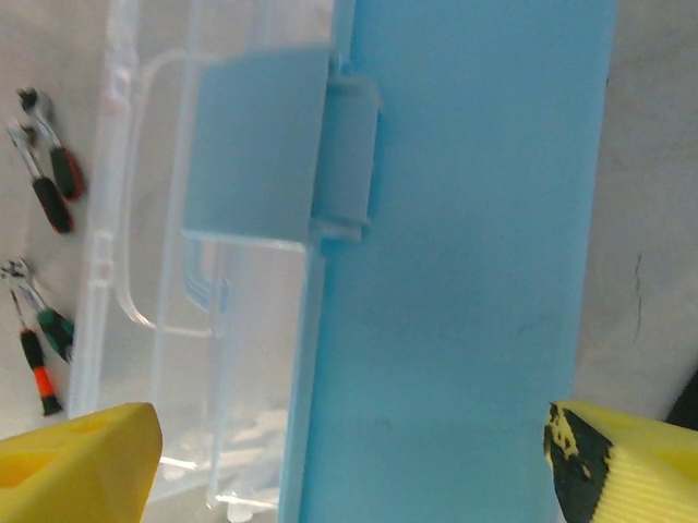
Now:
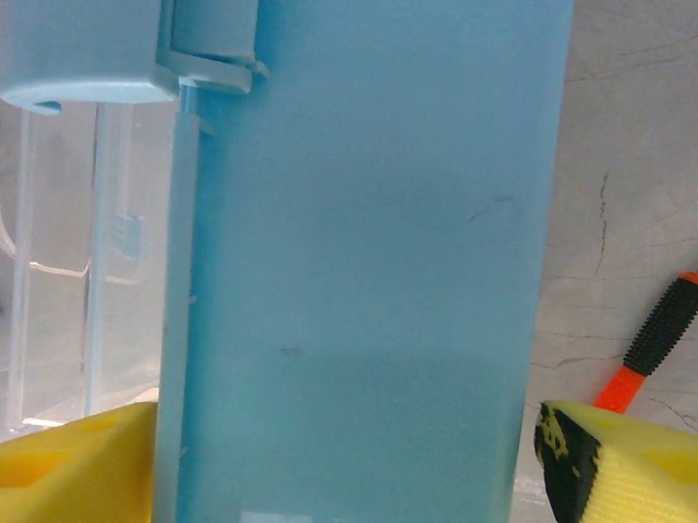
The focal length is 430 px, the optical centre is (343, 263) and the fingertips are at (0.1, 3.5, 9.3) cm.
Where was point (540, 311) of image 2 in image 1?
[580, 377]
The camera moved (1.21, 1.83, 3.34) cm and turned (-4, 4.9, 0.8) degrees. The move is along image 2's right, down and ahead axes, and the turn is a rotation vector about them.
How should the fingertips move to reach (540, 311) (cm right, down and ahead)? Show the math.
Same point in image 1: (580, 377)
Lens distortion: small, but there's too little parallax to triangulate reliably
Depth by eye ≈ 20.1 cm
Right of the camera = (x - centre x) · depth / focal length = (540 - 343) · 20.1 / 430 = 9.2 cm
Down from the camera = (y - centre y) · depth / focal length = (311 - 263) · 20.1 / 430 = 2.2 cm
Offset = (right, down, depth) - fingertips = (9.2, 2.2, 20.1) - (0.1, 3.5, 9.3) = (9.1, -1.3, 10.8) cm
Between the fingers? no
